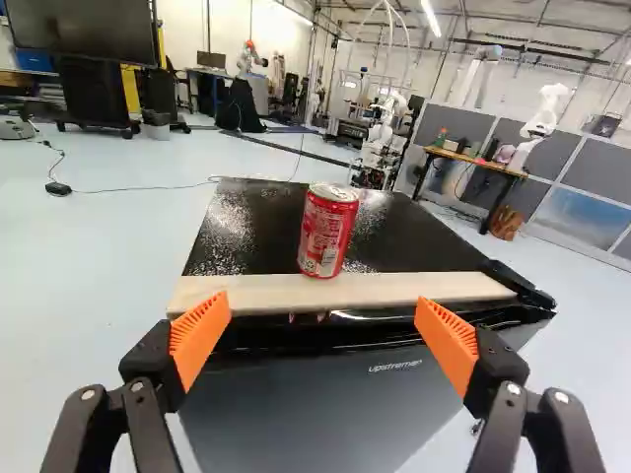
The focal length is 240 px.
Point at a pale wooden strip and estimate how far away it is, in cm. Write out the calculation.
Position in the image: (405, 288)
Edges: (171, 297), (505, 287)
Apparent size = √((505 - 171)² + (297 - 287)²) = 334 px
Real size ≈ 42.7 cm
Distance = focal length · real size / apparent size = 240 · 42.7 / 334 = 30.7 cm
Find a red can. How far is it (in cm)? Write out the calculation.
Position in the image: (328, 233)
Edges: (300, 225), (350, 237)
Apparent size = √((350 - 300)² + (237 - 225)²) = 51 px
Real size ≈ 5.6 cm
Distance = focal length · real size / apparent size = 240 · 5.6 / 51 = 26.4 cm
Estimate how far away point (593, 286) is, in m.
2.197
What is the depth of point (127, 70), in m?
3.440
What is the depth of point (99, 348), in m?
0.896
